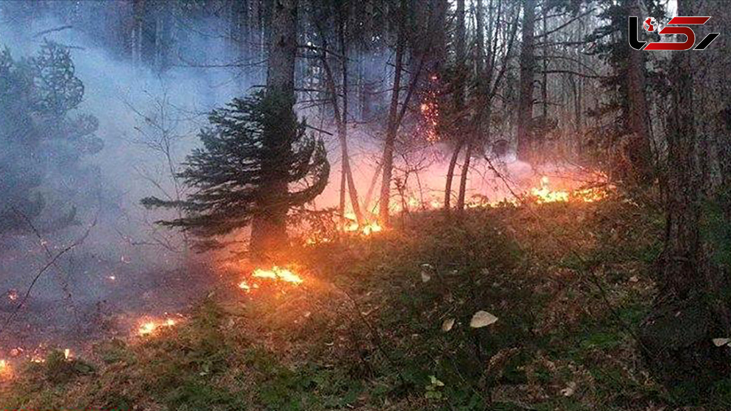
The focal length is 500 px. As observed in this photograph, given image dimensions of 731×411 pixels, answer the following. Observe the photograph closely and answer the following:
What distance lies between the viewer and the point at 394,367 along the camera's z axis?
4793 millimetres

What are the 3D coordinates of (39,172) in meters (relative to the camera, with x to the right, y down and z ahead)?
(-8.47, -0.86, 13.11)

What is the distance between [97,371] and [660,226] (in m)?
7.65

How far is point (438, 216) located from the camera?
11039 millimetres

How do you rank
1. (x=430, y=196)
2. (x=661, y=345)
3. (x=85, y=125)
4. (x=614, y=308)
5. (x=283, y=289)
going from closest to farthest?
(x=661, y=345) → (x=614, y=308) → (x=283, y=289) → (x=430, y=196) → (x=85, y=125)

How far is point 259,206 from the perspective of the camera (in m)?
8.69

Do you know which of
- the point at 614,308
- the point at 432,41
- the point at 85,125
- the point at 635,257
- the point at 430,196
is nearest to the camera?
the point at 614,308

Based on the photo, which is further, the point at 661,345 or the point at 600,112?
the point at 600,112

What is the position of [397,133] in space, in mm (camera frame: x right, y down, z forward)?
(817, -1852, 12875)

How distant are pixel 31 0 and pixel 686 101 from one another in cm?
2482

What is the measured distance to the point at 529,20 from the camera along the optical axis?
14.0 metres

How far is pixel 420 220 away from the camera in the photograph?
11.0 metres

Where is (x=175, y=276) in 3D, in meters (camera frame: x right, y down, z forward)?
(-4.03, 1.51, 10.70)

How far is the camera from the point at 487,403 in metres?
4.00

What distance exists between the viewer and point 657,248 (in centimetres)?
643

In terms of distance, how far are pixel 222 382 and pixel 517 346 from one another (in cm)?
300

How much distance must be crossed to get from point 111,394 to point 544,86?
21.0m

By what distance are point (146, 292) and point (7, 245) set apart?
438cm

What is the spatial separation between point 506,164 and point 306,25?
10.5 m

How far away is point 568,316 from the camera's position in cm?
520

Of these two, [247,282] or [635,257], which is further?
[247,282]

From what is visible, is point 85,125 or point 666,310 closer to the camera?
point 666,310

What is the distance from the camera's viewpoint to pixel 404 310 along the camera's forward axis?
17.5 ft
